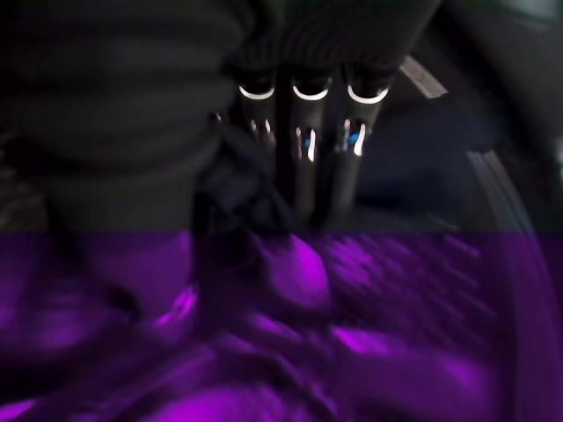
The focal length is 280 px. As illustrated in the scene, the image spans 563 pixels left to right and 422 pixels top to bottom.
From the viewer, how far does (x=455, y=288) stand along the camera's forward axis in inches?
4.29

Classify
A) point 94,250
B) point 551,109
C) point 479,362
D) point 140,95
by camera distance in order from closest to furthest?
1. point 140,95
2. point 94,250
3. point 479,362
4. point 551,109

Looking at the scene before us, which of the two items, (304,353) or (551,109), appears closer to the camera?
(304,353)

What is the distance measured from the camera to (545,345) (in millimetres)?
98

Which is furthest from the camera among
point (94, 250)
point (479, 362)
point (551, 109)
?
point (551, 109)

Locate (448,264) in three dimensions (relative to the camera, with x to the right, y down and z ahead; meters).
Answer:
(0.073, 0.016, 0.113)

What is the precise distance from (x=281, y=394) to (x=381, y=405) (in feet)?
0.09

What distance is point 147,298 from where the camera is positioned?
3.07 inches

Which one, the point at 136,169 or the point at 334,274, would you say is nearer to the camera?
the point at 136,169

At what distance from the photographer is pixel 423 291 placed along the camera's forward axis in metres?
0.10

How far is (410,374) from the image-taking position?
0.276 ft

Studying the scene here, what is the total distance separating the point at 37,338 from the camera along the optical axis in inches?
3.13

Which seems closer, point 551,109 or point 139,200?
point 139,200

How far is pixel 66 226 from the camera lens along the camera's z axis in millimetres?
66

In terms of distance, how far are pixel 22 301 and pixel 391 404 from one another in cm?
11.4

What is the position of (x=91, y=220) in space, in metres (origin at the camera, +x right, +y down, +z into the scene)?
(-0.041, -0.001, 0.065)

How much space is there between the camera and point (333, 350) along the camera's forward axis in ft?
0.28

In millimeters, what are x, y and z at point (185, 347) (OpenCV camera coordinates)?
(-24, 36, 81)

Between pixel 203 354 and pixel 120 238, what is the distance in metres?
0.04

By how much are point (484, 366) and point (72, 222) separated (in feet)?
0.42

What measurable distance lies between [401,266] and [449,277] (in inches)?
0.83

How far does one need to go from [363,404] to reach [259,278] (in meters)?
0.05

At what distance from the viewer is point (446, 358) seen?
0.09 m
